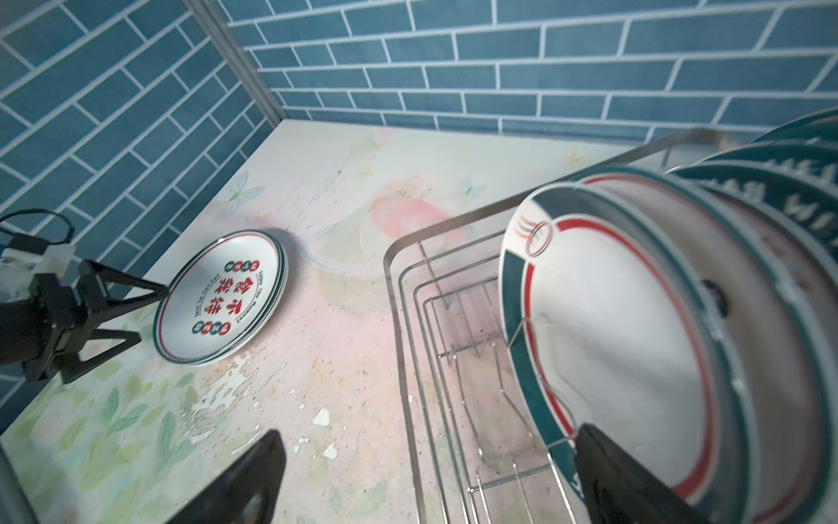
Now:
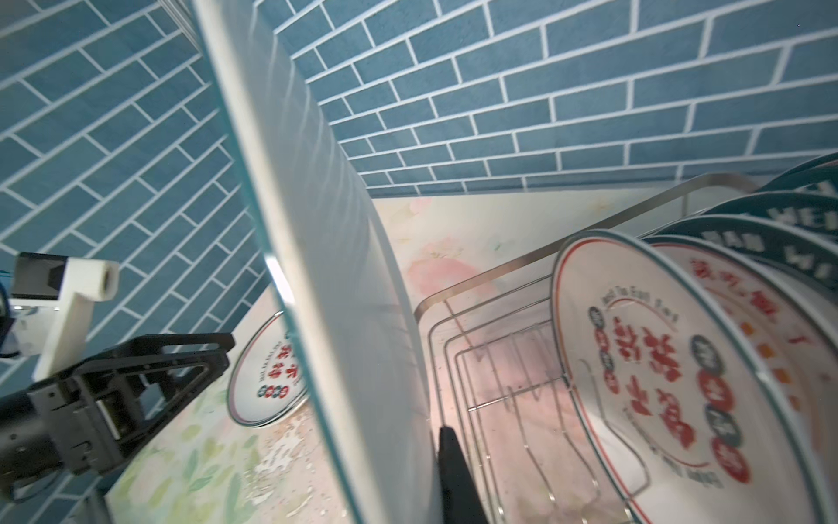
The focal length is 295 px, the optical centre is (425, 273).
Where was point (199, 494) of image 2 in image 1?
[123, 434]
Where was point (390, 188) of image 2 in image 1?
[352, 113]
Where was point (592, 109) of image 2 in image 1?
[583, 49]
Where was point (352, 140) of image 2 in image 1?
[309, 45]
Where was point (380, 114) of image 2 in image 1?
[346, 15]
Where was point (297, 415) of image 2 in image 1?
[240, 354]
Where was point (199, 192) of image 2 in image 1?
[97, 78]
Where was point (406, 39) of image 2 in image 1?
out of view
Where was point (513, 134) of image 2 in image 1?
[497, 65]
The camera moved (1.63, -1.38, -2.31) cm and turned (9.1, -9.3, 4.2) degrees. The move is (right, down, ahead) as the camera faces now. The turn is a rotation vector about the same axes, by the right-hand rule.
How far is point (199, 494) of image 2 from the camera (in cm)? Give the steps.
Same point in image 1: (123, 434)
Lens distortion: small, but non-square pixels can throw off triangulation
Estimated depth: about 43.1 cm
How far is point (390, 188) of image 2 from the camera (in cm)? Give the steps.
Same point in image 1: (352, 113)
Lens distortion: small, but non-square pixels can throw off triangulation
Estimated depth: about 71.6 cm
